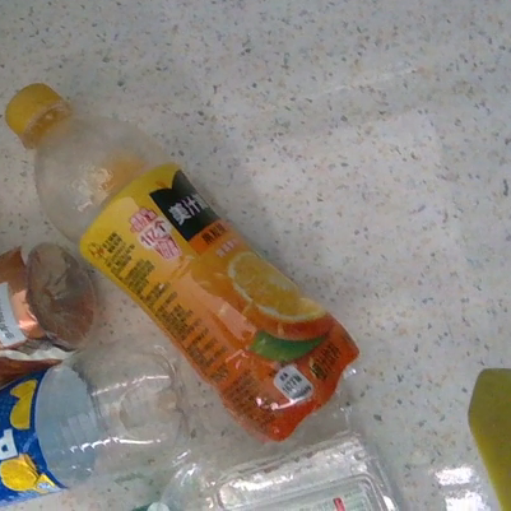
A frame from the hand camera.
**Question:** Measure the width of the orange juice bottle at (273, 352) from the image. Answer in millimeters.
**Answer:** 54 mm

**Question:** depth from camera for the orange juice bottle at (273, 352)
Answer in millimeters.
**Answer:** 200 mm

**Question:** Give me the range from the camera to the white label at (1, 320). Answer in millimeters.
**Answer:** 218 mm

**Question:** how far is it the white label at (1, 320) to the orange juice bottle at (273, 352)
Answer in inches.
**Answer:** 4.7 in

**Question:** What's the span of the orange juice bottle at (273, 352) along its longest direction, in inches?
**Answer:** 7.9 in

